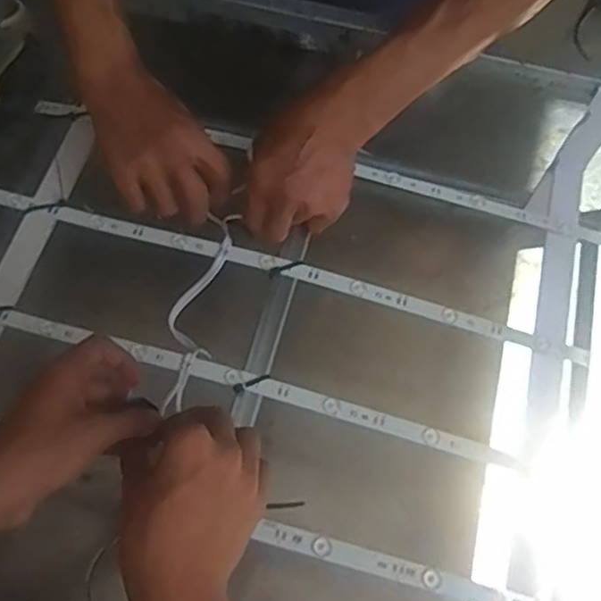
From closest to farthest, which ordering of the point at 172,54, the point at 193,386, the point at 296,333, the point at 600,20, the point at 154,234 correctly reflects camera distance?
the point at 193,386
the point at 154,234
the point at 296,333
the point at 172,54
the point at 600,20

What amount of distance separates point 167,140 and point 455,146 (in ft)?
1.373

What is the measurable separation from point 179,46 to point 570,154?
47.8 centimetres

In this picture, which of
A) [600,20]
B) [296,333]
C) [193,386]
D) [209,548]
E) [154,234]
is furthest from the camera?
[600,20]

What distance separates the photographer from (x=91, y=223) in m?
0.572

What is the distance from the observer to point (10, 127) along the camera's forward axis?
0.709m

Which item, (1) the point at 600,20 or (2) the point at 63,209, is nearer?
(2) the point at 63,209

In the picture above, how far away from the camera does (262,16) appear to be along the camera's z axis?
22.45 inches

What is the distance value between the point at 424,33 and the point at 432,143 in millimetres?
331

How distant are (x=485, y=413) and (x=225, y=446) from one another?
1.081ft

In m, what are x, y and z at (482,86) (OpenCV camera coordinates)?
(0.211, -0.250, 0.778)

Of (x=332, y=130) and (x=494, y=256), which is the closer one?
(x=332, y=130)

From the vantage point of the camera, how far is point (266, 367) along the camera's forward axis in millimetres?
527

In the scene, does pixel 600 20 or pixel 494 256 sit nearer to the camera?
pixel 494 256

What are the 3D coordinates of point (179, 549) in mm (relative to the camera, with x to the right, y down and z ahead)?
(-65, 133, 367)

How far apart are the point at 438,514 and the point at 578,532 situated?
0.437 meters

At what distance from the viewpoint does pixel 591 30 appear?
1903 millimetres

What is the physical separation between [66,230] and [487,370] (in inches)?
15.86

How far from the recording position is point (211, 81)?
84.5 cm

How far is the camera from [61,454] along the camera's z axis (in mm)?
390

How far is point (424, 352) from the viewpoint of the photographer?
2.107ft

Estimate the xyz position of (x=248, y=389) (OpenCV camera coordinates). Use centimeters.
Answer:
(-3.9, 6.7, 51.1)

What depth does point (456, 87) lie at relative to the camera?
0.788 m
